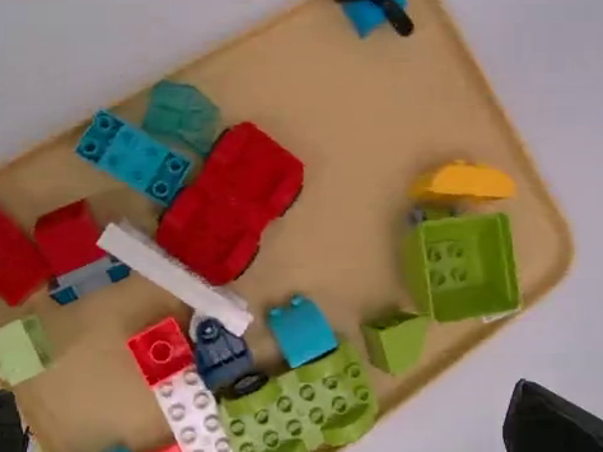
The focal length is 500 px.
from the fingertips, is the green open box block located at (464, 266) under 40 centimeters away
yep
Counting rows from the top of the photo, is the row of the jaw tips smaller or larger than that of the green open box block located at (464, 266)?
larger
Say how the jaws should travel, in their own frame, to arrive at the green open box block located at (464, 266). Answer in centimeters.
right: 13.6 centimeters, down: 9.5 centimeters and forward: 21.9 centimeters
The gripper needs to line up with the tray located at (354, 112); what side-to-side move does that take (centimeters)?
right: 6.5 centimeters
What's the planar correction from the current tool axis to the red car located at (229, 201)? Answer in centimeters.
left: 2.0 centimeters and down: 4.5 centimeters
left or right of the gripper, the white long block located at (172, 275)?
left
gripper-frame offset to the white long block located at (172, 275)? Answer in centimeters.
left: 5.1 centimeters, down: 7.4 centimeters and forward: 17.4 centimeters
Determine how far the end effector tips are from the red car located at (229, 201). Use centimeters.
21.9 centimeters
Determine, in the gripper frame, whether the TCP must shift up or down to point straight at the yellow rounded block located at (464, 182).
down
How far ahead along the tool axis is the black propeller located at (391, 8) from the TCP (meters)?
0.297 meters
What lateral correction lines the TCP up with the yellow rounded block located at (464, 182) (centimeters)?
right: 13.6 centimeters
